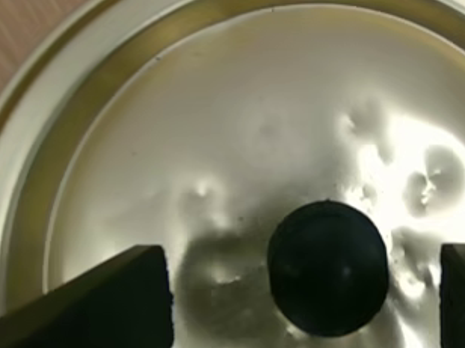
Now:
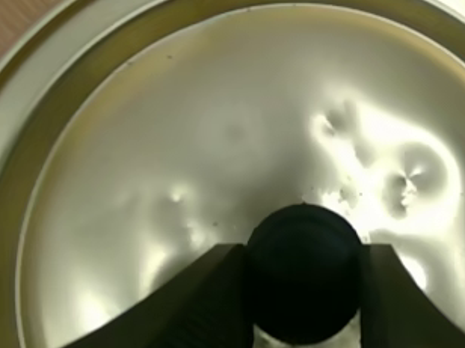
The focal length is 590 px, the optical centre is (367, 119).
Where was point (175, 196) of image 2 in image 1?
[201, 191]
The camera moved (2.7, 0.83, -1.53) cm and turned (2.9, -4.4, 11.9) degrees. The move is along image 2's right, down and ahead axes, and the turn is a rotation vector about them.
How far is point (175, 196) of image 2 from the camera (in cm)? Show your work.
Match in image 1: (201, 191)
Lens distortion: small
With the camera's turn undone = (201, 191) rotated by (-2.9, 4.4, -11.9) degrees = (269, 248)
Parallax in x = 269 − 175 = 94 px
Pixels from centre = 269 − 367 = -98 px
Depth = (focal length × move right − pixels from centre × move ahead) ÷ parallax = (590 × 2.7 − (-98) × (-1.53)) ÷ 94 = (1593 − 149.94) ÷ 94 = 1443.06 ÷ 94 = 15.4 cm
